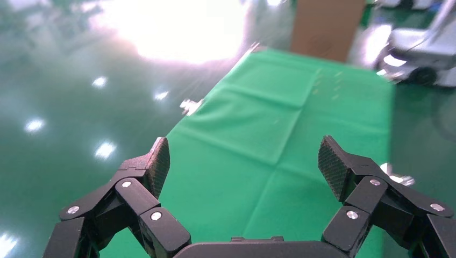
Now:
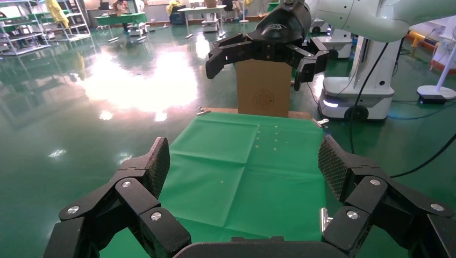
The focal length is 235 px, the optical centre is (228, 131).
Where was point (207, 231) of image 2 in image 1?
[258, 167]
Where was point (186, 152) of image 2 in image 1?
[237, 87]
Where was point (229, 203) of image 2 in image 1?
[283, 144]
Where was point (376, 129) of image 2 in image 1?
[441, 97]
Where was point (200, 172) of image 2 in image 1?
[252, 109]
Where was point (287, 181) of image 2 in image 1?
[346, 132]
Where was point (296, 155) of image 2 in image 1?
[359, 107]
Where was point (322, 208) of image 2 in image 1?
[386, 163]
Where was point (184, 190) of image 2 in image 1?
[235, 124]
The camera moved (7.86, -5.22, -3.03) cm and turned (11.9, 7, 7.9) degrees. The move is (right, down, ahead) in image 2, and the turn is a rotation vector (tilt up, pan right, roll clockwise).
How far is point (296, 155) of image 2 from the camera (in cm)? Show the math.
Match in image 1: (359, 107)
Lens distortion: small
Without the rotation = (359, 107) rotated by (-11.9, -7, -7.9) degrees = (322, 141)
Parallax in x = 322 - 296 = 26 px
Pixels from centre = 322 - 228 = 94 px
Depth = (focal length × move right - pixels from centre × move ahead) / parallax = (235 × 7.86 - 94 × (-3.03)) / 26 = (1847.1 - (-284.82)) / 26 = 2131.92 / 26 = 82.0 cm
